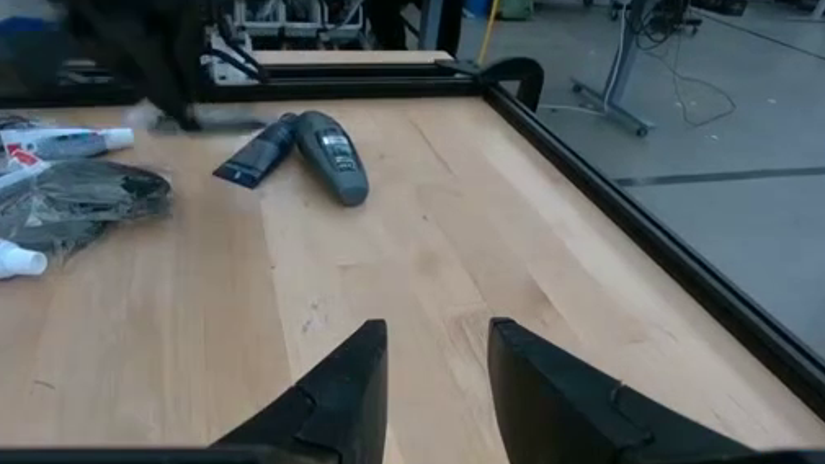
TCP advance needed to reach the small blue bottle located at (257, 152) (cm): 38.6
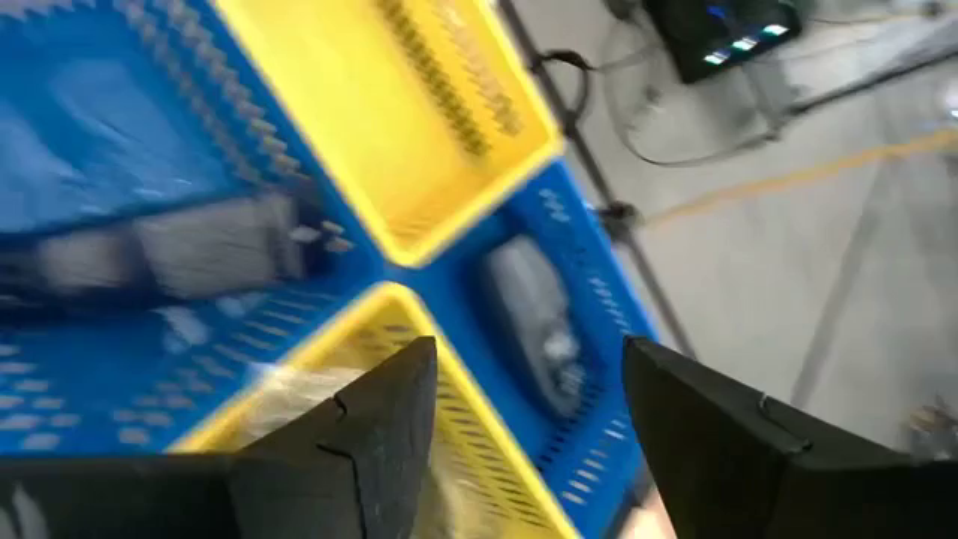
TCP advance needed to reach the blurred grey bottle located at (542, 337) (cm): 11.6
